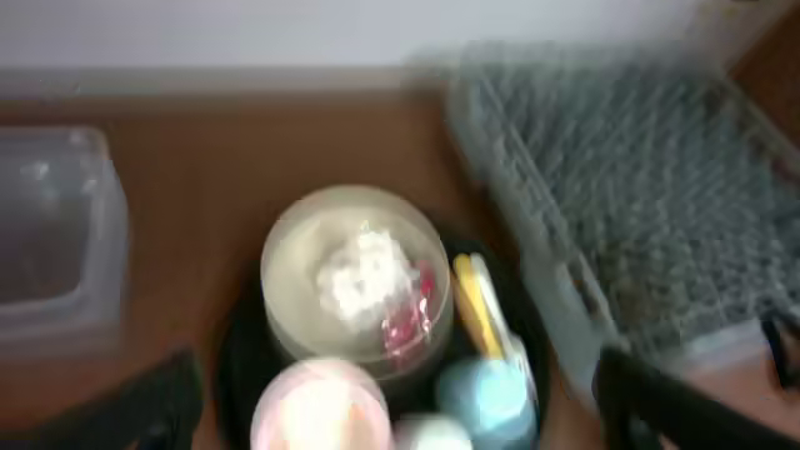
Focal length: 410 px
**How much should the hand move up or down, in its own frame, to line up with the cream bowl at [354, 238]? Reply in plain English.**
The up/down move of the end effector in its own frame that lines it up with the cream bowl at [354, 238] is 15.8 centimetres down.

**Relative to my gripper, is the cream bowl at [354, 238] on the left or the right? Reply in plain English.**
Relative to the gripper, the cream bowl at [354, 238] is on the left.

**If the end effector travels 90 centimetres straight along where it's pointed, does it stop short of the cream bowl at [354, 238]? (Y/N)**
N

